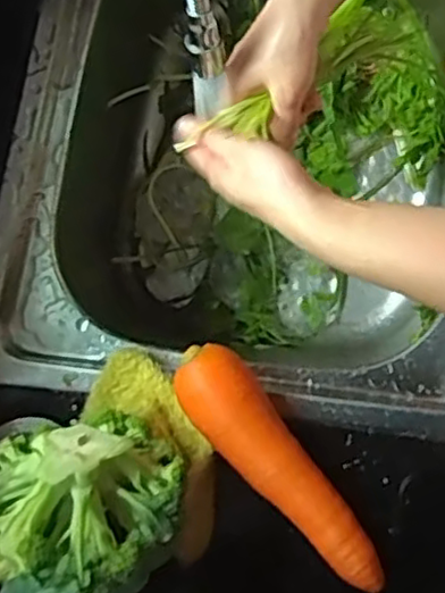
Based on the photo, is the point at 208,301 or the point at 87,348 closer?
the point at 87,348

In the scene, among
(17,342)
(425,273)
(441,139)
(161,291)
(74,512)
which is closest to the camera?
(425,273)

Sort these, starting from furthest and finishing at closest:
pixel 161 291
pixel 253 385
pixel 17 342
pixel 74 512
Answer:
pixel 161 291, pixel 17 342, pixel 253 385, pixel 74 512

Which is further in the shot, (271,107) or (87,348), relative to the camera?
(87,348)

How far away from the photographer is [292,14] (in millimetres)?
444

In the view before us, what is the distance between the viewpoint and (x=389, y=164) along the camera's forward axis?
0.738 metres

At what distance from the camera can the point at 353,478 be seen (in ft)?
1.841

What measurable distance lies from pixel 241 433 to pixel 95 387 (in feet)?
0.398

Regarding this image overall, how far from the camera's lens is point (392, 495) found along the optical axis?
555 mm

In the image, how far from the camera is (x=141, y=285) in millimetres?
793

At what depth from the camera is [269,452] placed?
529 millimetres

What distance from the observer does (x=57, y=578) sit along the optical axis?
448mm

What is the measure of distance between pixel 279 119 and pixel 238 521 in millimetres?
361

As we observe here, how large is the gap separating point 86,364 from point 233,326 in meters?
0.184

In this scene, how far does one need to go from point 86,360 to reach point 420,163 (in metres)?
0.387

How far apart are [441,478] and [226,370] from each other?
0.183m

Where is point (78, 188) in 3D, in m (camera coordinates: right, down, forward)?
(-0.159, -0.126, 0.841)

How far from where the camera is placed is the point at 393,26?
0.718 metres

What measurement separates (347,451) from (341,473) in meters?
0.016

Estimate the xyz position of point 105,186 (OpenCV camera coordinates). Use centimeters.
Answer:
(-13.2, -12.8, 84.7)

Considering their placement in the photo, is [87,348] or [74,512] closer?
[74,512]

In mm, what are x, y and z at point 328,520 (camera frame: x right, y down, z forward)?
(77, 152, 536)

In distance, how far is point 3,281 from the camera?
2.027 feet
